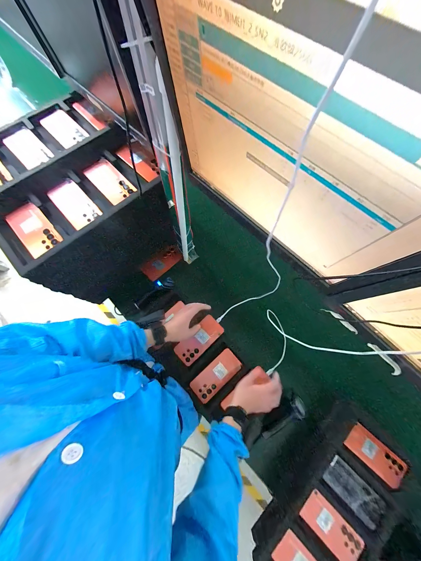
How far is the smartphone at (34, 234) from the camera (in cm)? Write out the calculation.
Edges: (17, 209), (48, 250)
Physical size across the line of sight ≈ 13.4 cm
Size in the image = √((48 − 17)² + (250 − 209)²) = 51 px
Focal length ≈ 190 px
Depth = focal length × physical size / size in the image = 190 × 13.4 / 51 = 49.9 cm
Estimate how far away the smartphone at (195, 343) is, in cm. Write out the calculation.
Edges: (180, 359), (218, 323)
Physical size across the line of sight ≈ 18.1 cm
Size in the image = √((218 − 180)² + (359 − 323)²) = 52 px
Depth = focal length × physical size / size in the image = 190 × 18.1 / 52 = 66.1 cm
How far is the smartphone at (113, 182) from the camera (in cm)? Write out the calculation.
Edges: (92, 165), (126, 198)
Physical size across the line of sight ≈ 13.3 cm
Size in the image = √((126 − 92)² + (198 − 165)²) = 47 px
Depth = focal length × physical size / size in the image = 190 × 13.3 / 47 = 53.8 cm
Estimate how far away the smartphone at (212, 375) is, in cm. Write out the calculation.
Edges: (196, 395), (235, 356)
Physical size across the line of sight ≈ 18.2 cm
Size in the image = √((235 − 196)² + (395 − 356)²) = 55 px
Depth = focal length × physical size / size in the image = 190 × 18.2 / 55 = 62.9 cm
